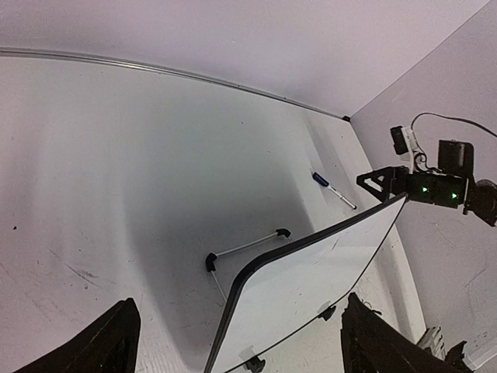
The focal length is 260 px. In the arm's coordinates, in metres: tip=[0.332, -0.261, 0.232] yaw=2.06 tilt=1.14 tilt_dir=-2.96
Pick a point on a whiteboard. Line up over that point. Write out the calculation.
Whiteboard: pixel (283, 289)
Going straight down, the gripper lands at: (131, 323)
Offset right in the image: about 0.086 m
Offset up in the image: about 0.031 m
Image right, in the arm's axes = (cos(yaw), sin(yaw)) = (cos(2.06), sin(2.06)) = (-0.470, 0.883)
Image up, in the arm's axes = (-sin(yaw), cos(yaw)) = (-0.883, -0.470)
Move = offset right * image right + offset up * image up = 0.086 * (-0.470, 0.883) + 0.031 * (-0.883, -0.470) = (-0.068, 0.061) m
Goal = tip + move = (0.332, -0.261) + (-0.068, 0.061) = (0.264, -0.200) m
Length of the move = sqrt((-0.068)^2 + 0.061^2) = 0.091 m
Lined up to begin with (within 0.02 m)? 0.091 >= 0.02, so no
